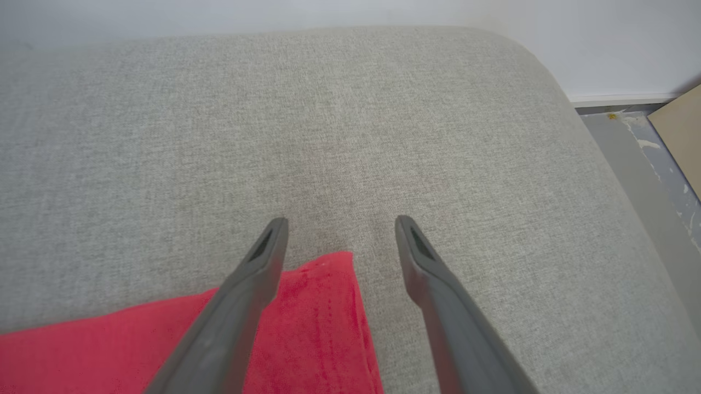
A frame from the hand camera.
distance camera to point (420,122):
17 cm
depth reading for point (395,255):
13 cm
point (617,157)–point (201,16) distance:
93 cm
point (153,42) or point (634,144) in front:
point (153,42)
